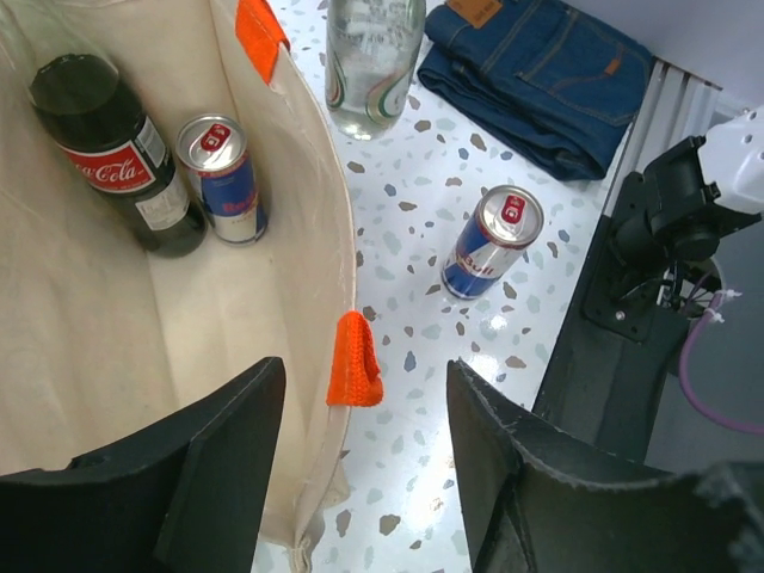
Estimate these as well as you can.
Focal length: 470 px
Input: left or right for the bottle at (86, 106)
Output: left
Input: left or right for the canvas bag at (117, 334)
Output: left
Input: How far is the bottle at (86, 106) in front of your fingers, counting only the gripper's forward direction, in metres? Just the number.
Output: 0.179
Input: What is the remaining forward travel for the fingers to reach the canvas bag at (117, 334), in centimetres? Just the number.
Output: 12.8
